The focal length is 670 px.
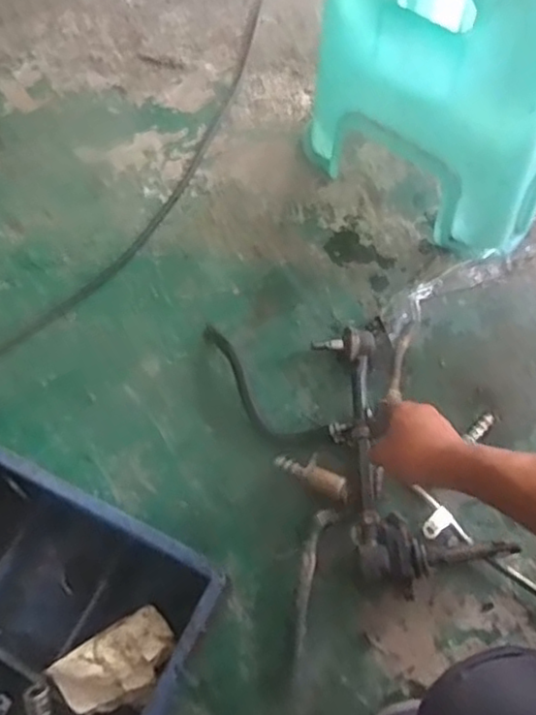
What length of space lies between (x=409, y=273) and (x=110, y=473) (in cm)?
46.5

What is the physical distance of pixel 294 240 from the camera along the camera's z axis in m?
0.964

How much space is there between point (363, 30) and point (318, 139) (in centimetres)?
24.7

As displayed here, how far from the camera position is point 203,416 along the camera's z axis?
855mm

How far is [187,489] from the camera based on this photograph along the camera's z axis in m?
0.837

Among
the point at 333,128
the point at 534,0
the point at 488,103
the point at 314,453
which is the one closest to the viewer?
the point at 534,0

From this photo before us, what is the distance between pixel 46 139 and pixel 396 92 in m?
0.572

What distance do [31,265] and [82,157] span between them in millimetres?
199

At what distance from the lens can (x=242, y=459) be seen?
2.738 feet

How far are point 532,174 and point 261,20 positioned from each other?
0.604 metres

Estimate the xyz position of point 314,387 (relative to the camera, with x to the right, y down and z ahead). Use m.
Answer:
(0.062, 0.033, 0.867)

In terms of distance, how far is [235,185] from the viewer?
3.255ft

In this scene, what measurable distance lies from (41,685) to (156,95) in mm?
797

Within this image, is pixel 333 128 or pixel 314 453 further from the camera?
pixel 333 128

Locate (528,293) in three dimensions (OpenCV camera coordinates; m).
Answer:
(0.363, -0.091, 0.889)

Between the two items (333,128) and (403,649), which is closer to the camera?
(403,649)

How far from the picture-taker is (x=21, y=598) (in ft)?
2.558

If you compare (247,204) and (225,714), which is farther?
(247,204)

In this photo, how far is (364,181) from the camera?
98.3 centimetres

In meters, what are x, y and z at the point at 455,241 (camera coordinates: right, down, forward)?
(0.267, -0.166, 0.910)

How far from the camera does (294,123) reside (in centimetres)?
103.5

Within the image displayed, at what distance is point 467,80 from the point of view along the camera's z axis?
2.308ft

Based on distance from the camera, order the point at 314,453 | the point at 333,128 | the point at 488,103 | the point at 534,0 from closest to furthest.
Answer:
the point at 534,0, the point at 488,103, the point at 314,453, the point at 333,128
